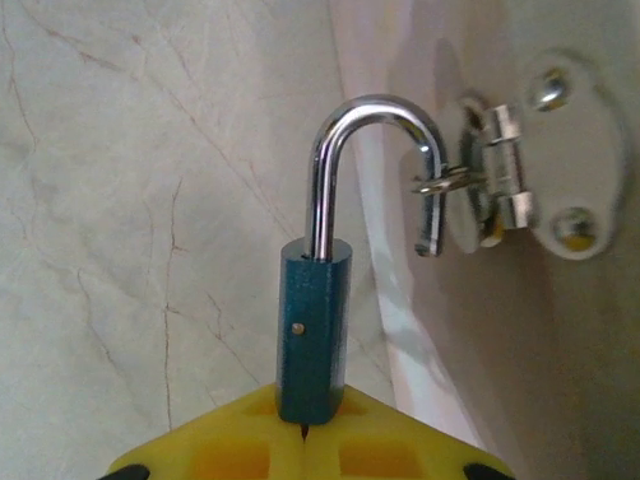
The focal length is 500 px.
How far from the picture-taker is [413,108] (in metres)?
0.071

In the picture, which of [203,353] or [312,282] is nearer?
[312,282]

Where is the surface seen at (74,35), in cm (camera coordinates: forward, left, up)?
(11.0, 5.6, 4.7)

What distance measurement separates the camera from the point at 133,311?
11.5cm

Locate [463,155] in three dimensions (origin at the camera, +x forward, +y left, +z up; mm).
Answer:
(72, -20, 12)

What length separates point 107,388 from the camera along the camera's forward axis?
0.114 metres

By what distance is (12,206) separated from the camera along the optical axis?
4.22 inches

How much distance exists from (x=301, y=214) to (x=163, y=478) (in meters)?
0.075

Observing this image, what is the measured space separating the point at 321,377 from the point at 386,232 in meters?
0.058

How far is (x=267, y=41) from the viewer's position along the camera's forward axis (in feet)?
0.402

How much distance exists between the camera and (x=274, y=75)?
12.3 cm

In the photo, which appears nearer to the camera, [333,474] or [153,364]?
[333,474]

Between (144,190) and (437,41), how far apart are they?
7.3 cm

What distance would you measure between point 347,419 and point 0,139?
9.4 centimetres

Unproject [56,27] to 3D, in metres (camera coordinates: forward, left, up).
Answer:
(0.109, 0.060, 0.048)

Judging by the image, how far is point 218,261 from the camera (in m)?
0.120

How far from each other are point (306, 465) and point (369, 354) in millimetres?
67

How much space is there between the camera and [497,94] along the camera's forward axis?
0.213 feet

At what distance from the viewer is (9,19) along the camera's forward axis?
4.18 inches

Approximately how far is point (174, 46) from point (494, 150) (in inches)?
3.36

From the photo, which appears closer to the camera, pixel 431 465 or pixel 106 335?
pixel 431 465
